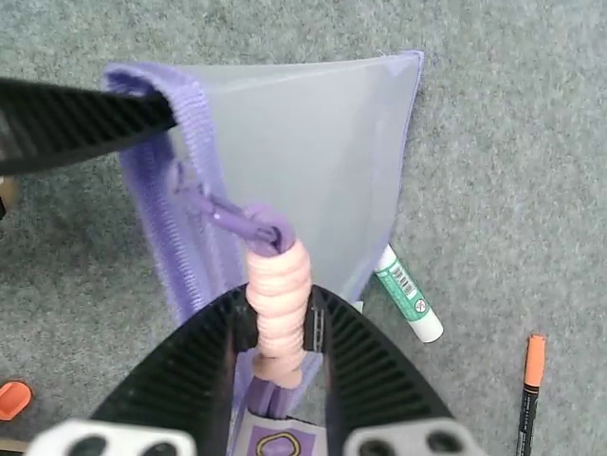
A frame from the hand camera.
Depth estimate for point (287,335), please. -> ~12.3 centimeters.
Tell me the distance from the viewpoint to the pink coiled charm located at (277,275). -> ~11.7 centimeters.
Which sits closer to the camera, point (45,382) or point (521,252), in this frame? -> Point (45,382).
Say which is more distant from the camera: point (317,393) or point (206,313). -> Point (317,393).
